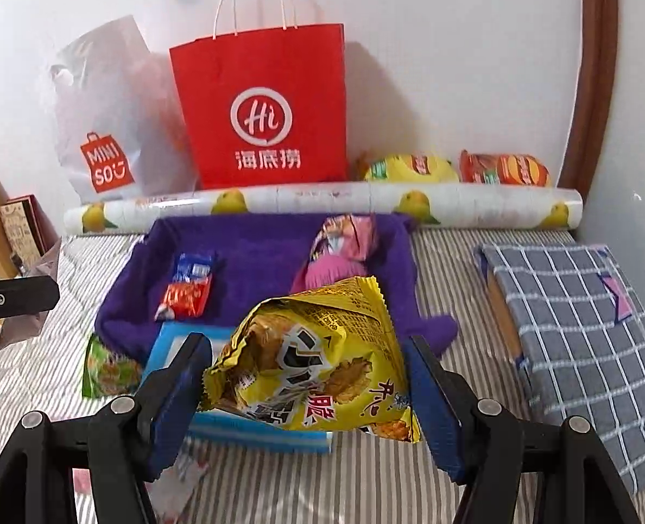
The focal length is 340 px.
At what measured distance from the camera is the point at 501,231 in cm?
45.9

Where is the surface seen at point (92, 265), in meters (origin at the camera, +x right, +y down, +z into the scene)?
(-0.354, 0.008, 0.430)

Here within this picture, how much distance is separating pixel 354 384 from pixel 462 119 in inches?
21.83

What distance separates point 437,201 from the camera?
0.425 metres

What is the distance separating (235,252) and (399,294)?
0.221 m

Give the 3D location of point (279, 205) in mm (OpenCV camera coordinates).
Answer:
(-57, -74, 436)

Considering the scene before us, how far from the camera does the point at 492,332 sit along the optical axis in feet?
1.074

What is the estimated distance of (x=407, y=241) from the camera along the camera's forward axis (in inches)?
15.36

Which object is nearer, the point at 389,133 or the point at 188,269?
the point at 188,269

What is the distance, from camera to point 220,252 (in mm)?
433

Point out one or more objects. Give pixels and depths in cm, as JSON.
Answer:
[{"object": "bed", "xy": [354, 508], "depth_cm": 20.5}, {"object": "blue box", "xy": [245, 427], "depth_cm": 21.2}, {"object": "yellow snack bag", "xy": [316, 367], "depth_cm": 9.2}]

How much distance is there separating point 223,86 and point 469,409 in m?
0.436

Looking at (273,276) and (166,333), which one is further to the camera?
(273,276)

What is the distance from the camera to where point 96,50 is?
0.295 metres

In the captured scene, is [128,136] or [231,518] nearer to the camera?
[231,518]

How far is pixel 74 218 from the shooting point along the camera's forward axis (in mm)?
453

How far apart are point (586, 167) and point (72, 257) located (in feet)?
3.131

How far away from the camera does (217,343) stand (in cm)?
25.8
